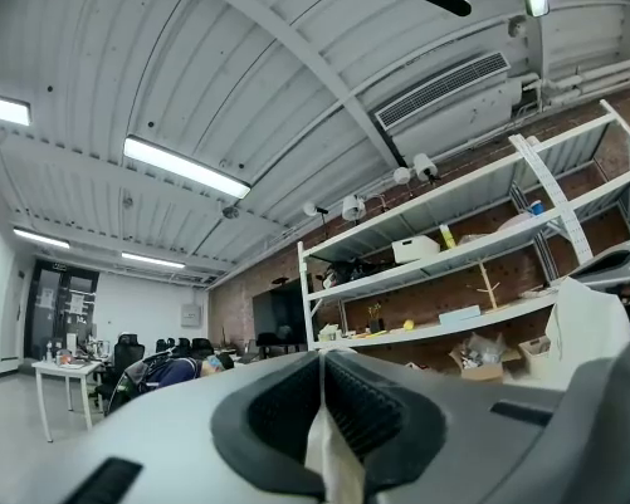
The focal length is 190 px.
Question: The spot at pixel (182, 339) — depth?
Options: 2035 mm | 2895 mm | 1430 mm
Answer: 2895 mm

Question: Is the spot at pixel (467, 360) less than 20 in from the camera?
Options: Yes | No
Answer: No

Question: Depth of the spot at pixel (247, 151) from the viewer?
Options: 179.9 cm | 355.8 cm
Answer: 179.9 cm

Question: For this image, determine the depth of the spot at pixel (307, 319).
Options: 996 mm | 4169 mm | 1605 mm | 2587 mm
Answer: 1605 mm

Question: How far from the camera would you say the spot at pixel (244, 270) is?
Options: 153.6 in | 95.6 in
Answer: 153.6 in

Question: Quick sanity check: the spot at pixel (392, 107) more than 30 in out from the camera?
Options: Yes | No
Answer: Yes

